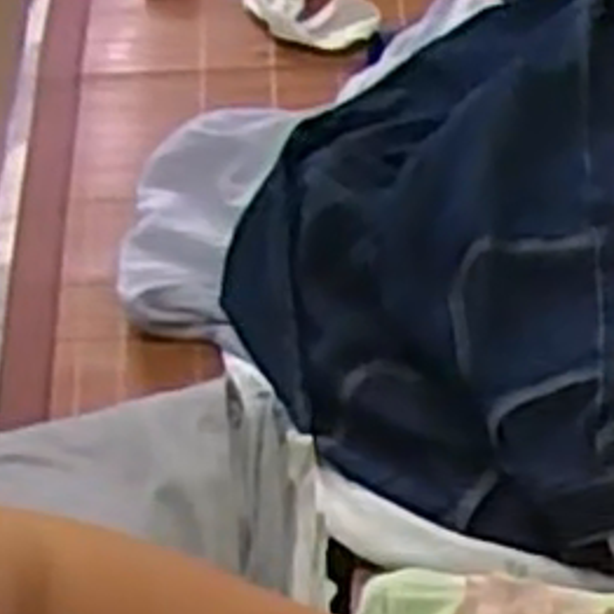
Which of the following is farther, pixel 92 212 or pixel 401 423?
pixel 92 212

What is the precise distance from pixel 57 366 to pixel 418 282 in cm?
32.3

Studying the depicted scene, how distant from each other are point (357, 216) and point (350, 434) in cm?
17.9

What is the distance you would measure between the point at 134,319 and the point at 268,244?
128mm

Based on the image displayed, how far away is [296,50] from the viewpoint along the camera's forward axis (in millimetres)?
1512

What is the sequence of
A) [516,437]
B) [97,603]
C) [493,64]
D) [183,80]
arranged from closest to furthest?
[97,603], [516,437], [493,64], [183,80]

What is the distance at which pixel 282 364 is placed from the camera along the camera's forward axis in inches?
47.74

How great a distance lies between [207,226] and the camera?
4.317 ft

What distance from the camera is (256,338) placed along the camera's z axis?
122.5cm

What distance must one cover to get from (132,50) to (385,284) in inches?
19.41

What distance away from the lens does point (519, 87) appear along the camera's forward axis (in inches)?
50.05

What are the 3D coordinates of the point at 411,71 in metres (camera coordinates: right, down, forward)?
(0.093, -0.209, 1.339)

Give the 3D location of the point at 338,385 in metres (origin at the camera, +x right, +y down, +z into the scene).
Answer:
(0.025, 0.062, 1.188)

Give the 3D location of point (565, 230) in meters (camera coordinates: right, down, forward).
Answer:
(0.198, -0.058, 1.139)

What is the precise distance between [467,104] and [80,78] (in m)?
0.45

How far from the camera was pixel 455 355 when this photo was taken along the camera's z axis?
3.897 ft

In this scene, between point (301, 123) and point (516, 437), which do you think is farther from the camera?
point (301, 123)

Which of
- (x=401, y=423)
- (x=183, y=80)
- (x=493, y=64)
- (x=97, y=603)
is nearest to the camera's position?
(x=97, y=603)

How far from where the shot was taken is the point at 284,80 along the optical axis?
148.3 cm

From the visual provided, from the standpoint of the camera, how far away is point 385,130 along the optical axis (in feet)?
4.18

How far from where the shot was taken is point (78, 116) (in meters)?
1.47

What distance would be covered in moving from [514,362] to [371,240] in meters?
0.15

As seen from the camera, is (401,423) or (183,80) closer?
(401,423)
